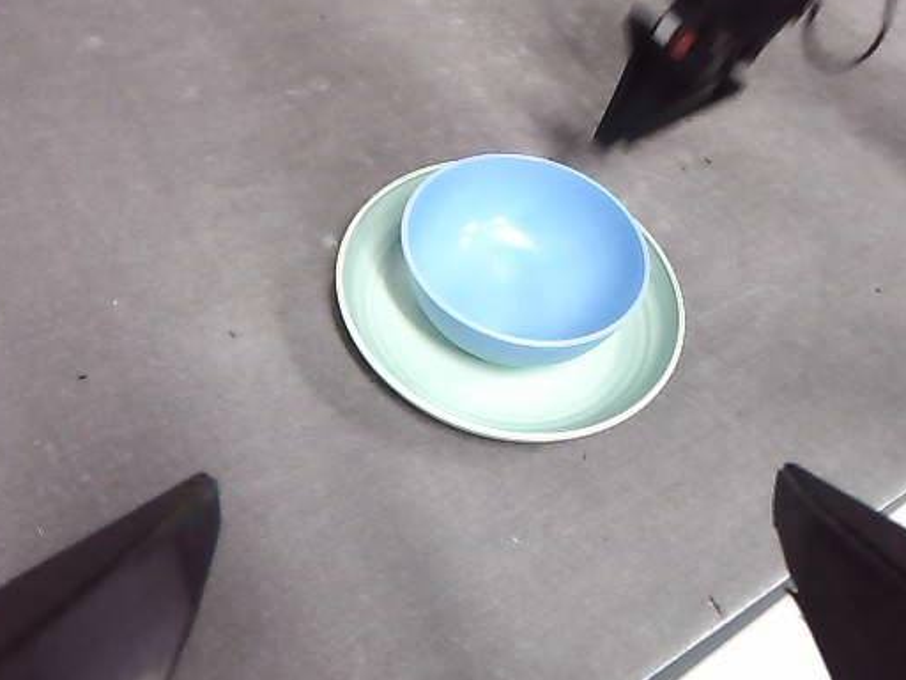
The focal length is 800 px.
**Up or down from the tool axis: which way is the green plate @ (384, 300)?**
Down.

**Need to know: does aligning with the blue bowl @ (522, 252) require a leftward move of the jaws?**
No.

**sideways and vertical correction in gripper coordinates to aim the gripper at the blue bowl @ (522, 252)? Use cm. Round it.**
1 cm to the right and 8 cm down.

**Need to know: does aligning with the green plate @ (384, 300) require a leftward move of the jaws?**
Yes.

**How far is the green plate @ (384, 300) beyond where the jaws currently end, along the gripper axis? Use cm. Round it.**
32 cm.

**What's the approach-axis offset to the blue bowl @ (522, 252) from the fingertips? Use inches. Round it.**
14 in.

